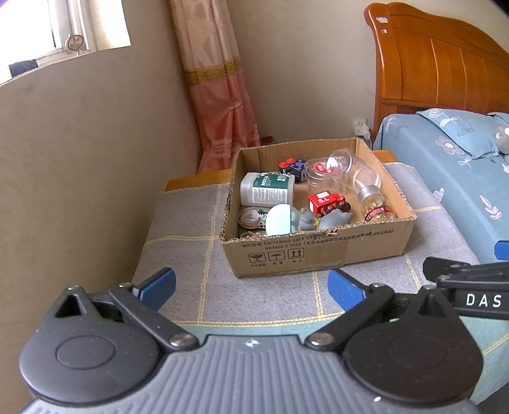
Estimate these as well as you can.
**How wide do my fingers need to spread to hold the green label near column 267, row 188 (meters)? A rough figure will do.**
That'd be about 0.06 meters.

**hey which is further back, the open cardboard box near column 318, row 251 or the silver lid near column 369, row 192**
My answer is the silver lid.

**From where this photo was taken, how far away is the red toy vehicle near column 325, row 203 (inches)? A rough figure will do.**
Its depth is about 13 inches.

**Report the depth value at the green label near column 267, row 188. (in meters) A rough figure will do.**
0.36 meters or so.

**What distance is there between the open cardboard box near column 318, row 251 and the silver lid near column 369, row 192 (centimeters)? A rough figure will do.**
My estimate is 13 centimeters.

